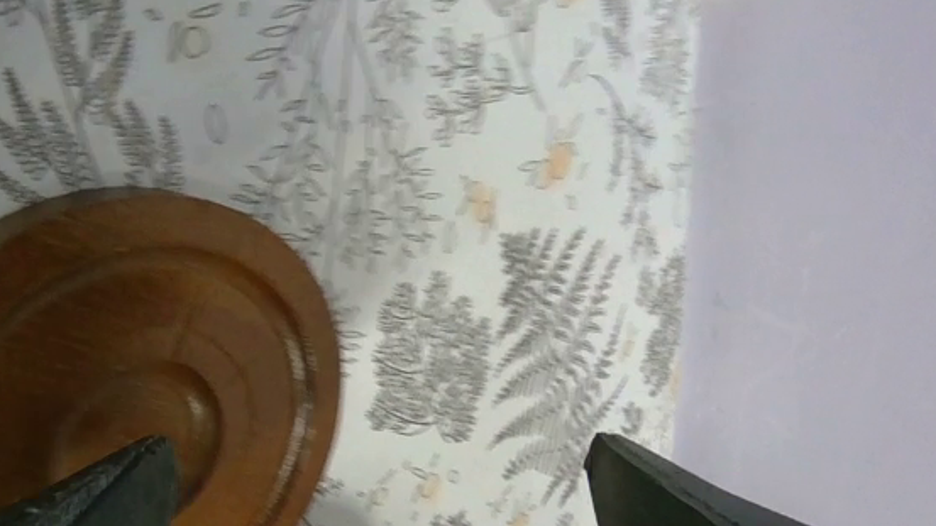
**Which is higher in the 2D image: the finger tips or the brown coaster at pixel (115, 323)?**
the brown coaster at pixel (115, 323)

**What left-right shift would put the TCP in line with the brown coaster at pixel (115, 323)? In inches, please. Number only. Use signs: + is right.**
-2.0

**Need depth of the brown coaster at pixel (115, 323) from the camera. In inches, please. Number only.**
5.6

